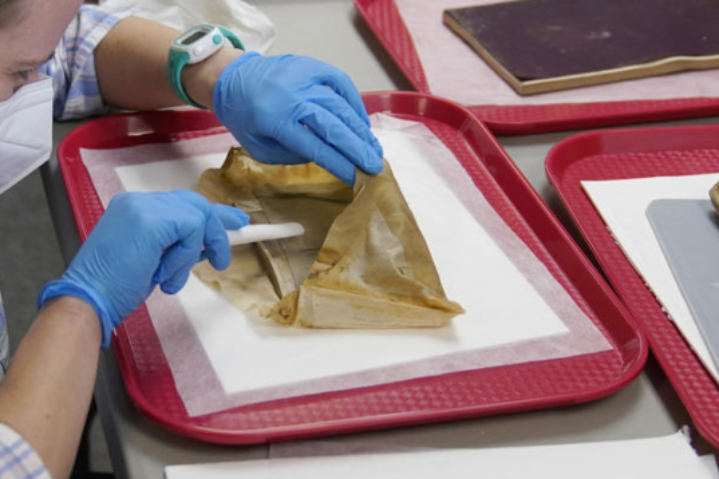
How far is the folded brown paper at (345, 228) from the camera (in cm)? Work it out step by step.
Endpoints: (197, 275), (457, 304)
Actual size ≈ 23.7 cm
Apparent size = √((457 - 197)² + (304 - 275)²) = 262 px
Focal length ≈ 1120 px
Distance from the camera = focal length × actual size / apparent size = 1120 × 23.7 / 262 = 101.3 cm
